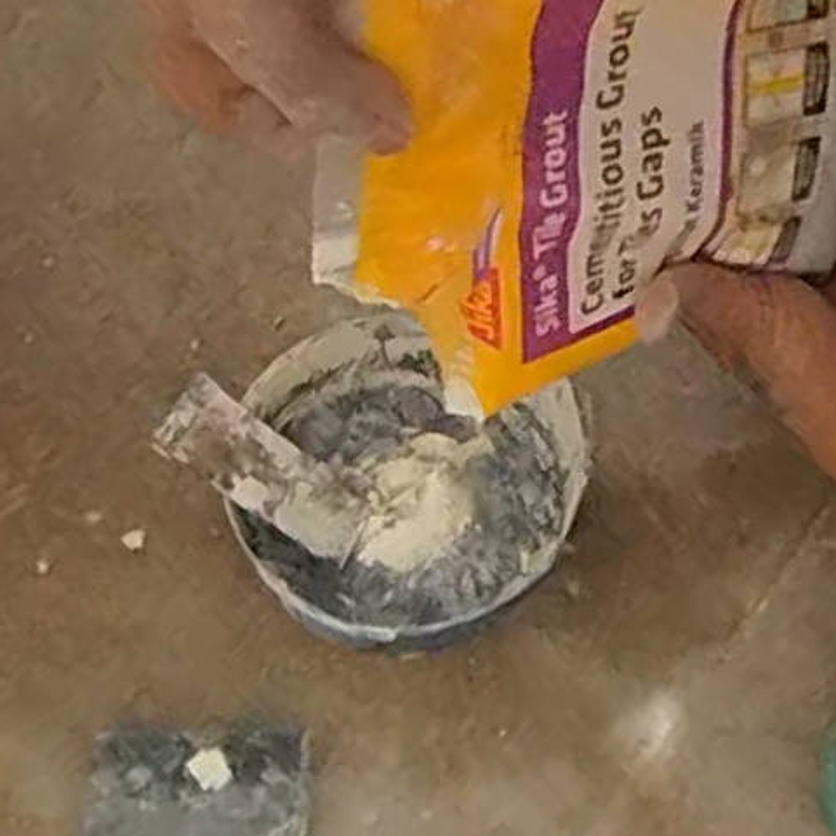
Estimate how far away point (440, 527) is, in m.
0.430
